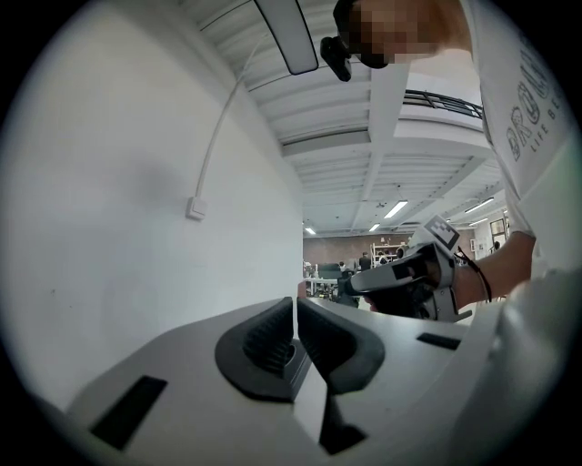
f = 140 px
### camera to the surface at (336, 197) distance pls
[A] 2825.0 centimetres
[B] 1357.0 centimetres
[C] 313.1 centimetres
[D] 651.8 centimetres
[C]

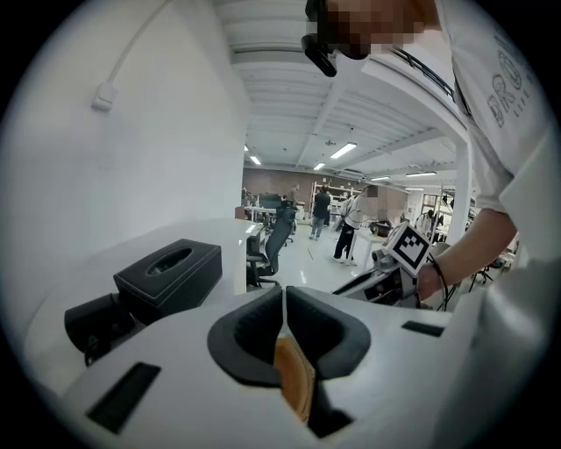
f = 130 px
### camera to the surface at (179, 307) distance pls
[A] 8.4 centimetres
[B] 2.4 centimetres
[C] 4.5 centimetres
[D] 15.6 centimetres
[D]

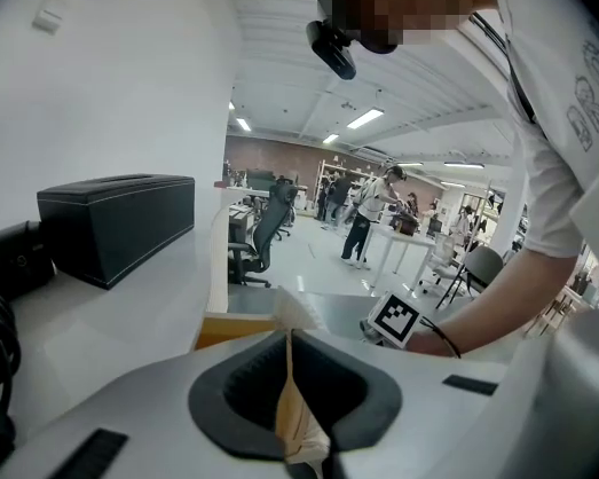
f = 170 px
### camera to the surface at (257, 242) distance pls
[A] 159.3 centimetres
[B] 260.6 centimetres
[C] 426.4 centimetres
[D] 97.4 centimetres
[A]

